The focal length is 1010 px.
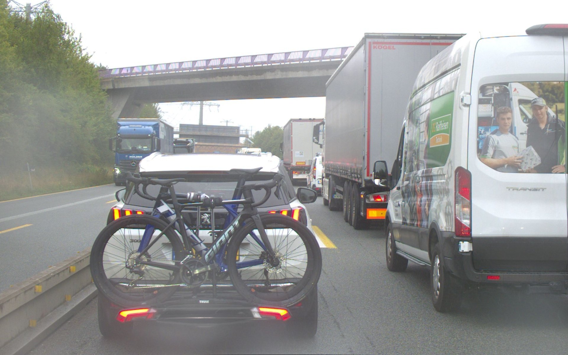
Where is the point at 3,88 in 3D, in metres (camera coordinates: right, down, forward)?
(-14.57, -4.42, 52.97)

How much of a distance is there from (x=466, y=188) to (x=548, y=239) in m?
0.84

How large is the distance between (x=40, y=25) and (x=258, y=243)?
198ft

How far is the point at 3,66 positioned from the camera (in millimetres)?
53410

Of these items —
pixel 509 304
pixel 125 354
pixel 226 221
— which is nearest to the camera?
pixel 125 354

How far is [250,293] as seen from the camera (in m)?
7.13

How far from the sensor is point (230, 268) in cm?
717

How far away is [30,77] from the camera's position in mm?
54366

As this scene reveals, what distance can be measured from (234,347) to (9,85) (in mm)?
48174

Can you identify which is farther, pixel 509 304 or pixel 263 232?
pixel 509 304

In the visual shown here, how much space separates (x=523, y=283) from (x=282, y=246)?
2437mm

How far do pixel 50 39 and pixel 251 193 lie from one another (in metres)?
60.7

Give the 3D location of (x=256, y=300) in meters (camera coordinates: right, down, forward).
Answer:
(-0.18, 0.89, 7.15)

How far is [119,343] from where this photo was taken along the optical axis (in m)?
7.14

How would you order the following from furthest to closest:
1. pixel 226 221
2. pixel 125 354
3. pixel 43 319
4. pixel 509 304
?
1. pixel 509 304
2. pixel 43 319
3. pixel 226 221
4. pixel 125 354

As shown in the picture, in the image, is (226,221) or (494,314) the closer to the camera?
(226,221)

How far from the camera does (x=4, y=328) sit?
686 centimetres

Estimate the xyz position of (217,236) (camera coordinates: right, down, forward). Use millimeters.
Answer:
(-472, 455, 7435)

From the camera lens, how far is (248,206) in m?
7.27

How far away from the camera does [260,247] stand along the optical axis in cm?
739

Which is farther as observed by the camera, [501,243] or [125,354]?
[501,243]

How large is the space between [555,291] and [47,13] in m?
59.9

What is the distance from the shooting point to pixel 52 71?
2528 inches
